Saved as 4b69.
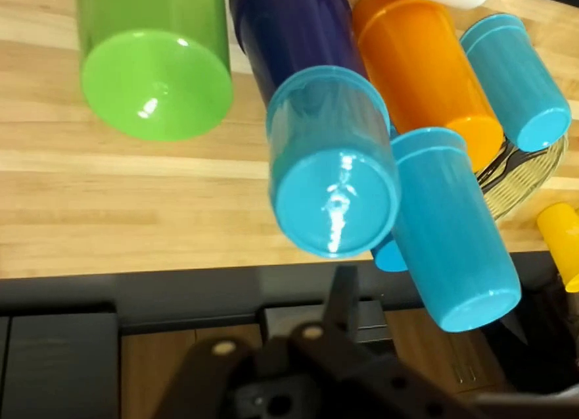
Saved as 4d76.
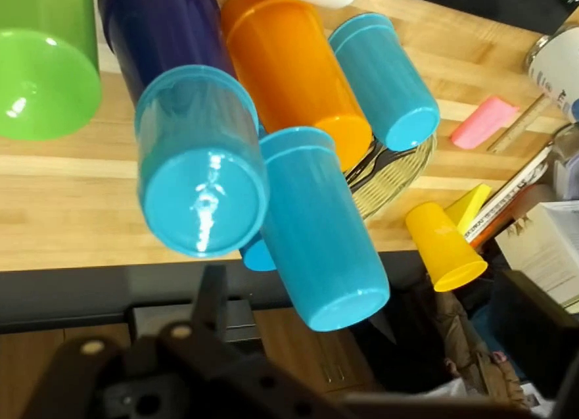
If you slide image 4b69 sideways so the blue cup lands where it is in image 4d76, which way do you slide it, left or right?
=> left
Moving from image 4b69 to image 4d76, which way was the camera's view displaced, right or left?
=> right
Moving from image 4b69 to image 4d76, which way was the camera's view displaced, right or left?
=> right
